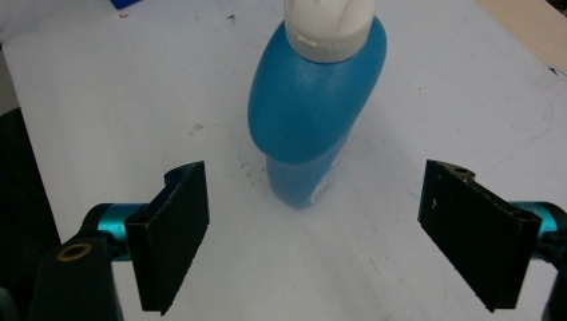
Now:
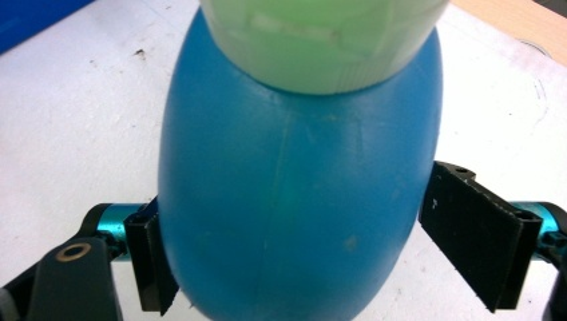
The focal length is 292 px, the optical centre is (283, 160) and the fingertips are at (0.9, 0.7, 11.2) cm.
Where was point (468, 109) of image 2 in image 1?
[477, 115]
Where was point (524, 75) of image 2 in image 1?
[540, 98]
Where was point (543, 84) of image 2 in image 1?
[553, 109]
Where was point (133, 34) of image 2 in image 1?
[229, 2]
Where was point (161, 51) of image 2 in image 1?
[246, 19]
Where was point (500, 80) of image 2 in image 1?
[515, 98]
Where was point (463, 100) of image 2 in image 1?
[475, 107]
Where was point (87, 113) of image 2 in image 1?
[187, 55]
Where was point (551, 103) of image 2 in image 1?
[553, 126]
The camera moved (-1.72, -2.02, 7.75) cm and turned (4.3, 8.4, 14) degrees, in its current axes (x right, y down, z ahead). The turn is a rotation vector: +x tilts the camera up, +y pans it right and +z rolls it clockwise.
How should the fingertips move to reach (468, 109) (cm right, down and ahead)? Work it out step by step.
Match in image 1: (477, 115)
Lens distortion: small
Corrected for the turn = (477, 115) rotated by (-4.3, -8.4, -14) degrees = (407, 103)
Parallax in x = 407 - 468 = -61 px
Pixels from centre = 407 - 283 = 124 px
Depth = (focal length * move right - pixels from centre * move ahead) / parallax = (292 * (-1.72) - 124 * 7.75) / (-61) = (-502.24 - 961) / (-61) = -1463.24 / (-61) = 24.0 cm
Right of the camera ~ 15.5 cm
Down from the camera ~ -4.2 cm
From the fingertips = (right, down, depth) - fingertips = (15.5, -4.2, 24.0) - (0.9, 0.7, 11.2) = (14.6, -4.9, 12.8) cm
Is that point where the fingertips would close? no
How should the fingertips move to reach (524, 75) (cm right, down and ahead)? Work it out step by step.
Match in image 1: (540, 98)
Lens distortion: small
Corrected for the turn = (540, 98) rotated by (-4.3, -8.4, -14) degrees = (452, 77)
Parallax in x = 452 - 524 = -72 px
Pixels from centre = 452 - 283 = 169 px
Depth = (focal length * move right - pixels from centre * move ahead) / parallax = (292 * (-1.72) - 169 * 7.75) / (-72) = (-502.24 - 1309.75) / (-72) = -1811.99 / (-72) = 25.2 cm
Right of the camera ~ 21.1 cm
Down from the camera ~ -7.4 cm
From the fingertips = (right, down, depth) - fingertips = (21.1, -7.4, 25.2) - (0.9, 0.7, 11.2) = (20.2, -8.1, 14.0) cm
Is that point where the fingertips would close? no
